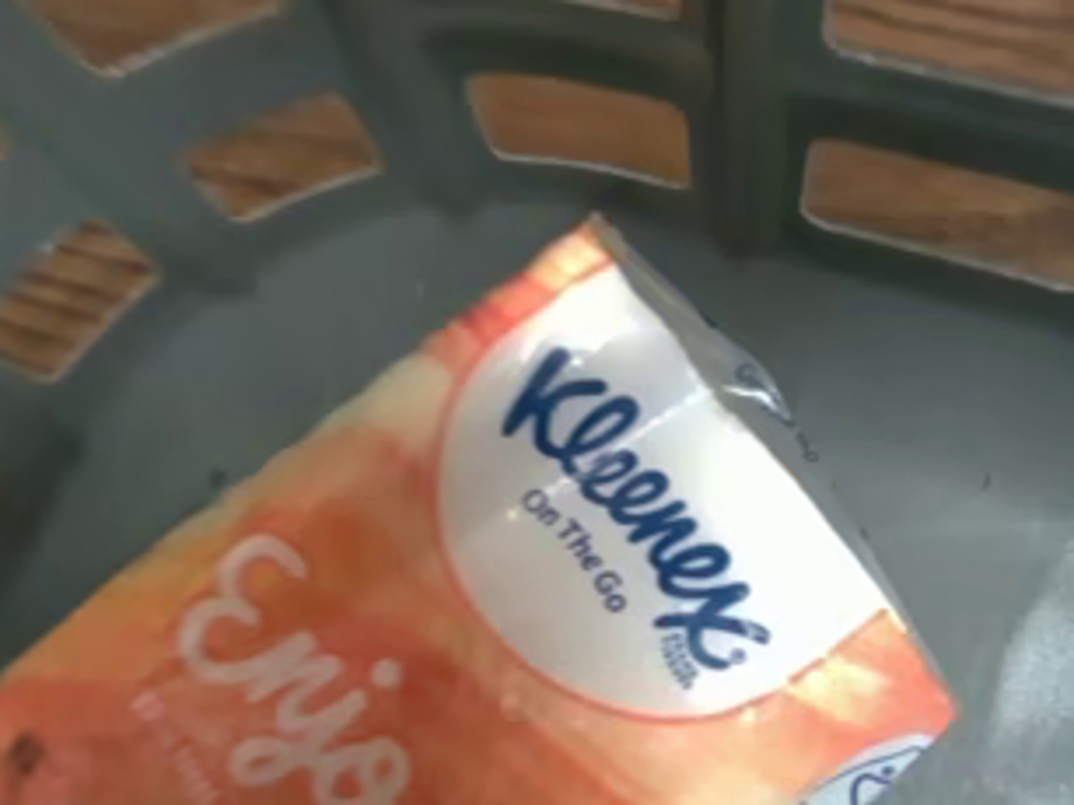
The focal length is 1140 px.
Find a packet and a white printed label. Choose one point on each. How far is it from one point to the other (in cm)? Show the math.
Packet: at (488, 694), depth ≈ 9.1 cm
White printed label: at (659, 572), depth ≈ 9.1 cm
Gap across the image ≈ 1.7 cm
Depth gap = 9.1 − 9.1 = 0.0 cm
Straight-line distance = √(gap across the image² + depth gap²) = √(1.7² + 0.0²) = 1.7 cm
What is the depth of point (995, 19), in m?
0.067
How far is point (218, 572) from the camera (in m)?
0.097
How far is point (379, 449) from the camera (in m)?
0.095
